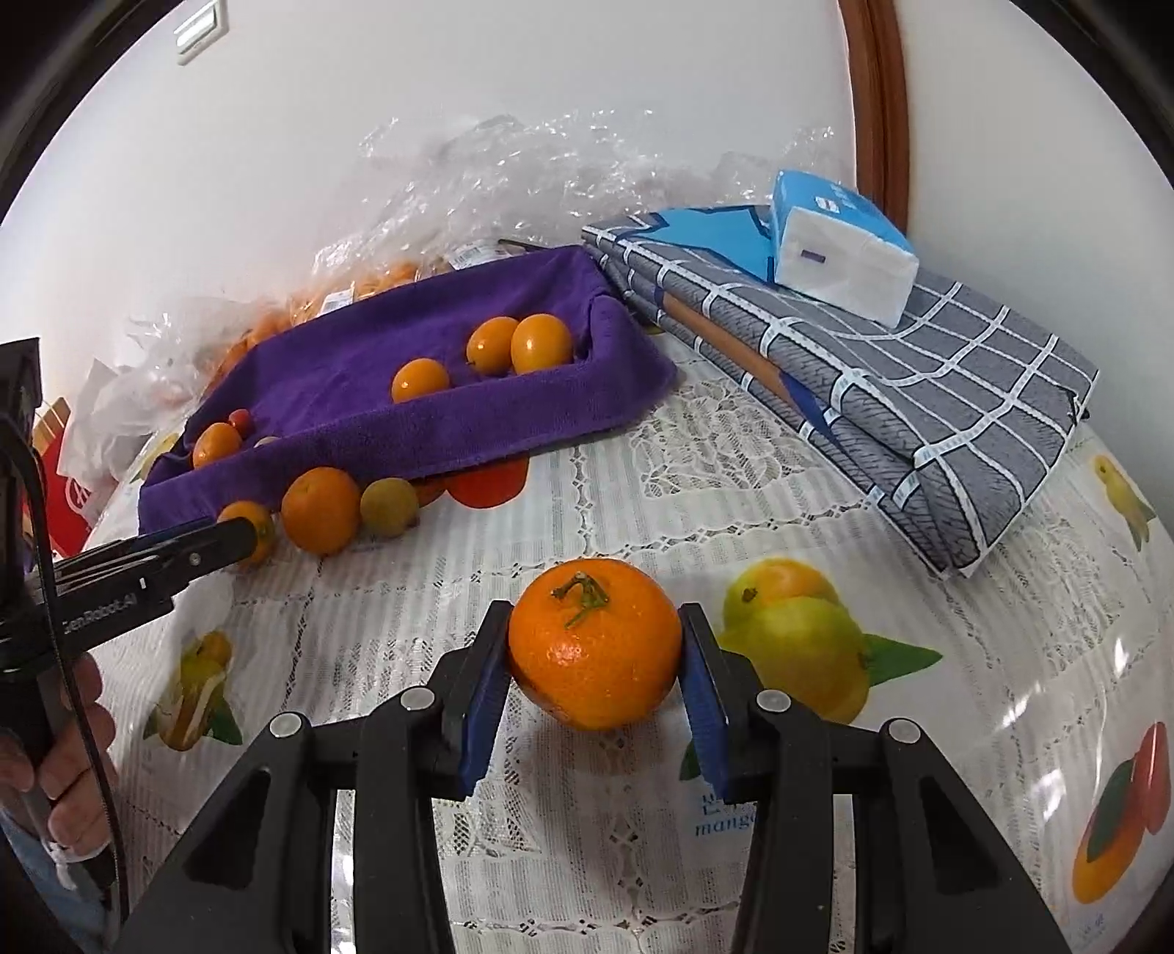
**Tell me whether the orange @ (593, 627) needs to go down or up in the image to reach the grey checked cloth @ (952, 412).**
up

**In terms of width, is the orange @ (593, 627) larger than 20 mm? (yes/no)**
yes

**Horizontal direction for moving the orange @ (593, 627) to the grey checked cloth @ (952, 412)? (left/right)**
right

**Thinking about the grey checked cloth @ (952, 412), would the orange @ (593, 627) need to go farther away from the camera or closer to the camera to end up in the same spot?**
farther

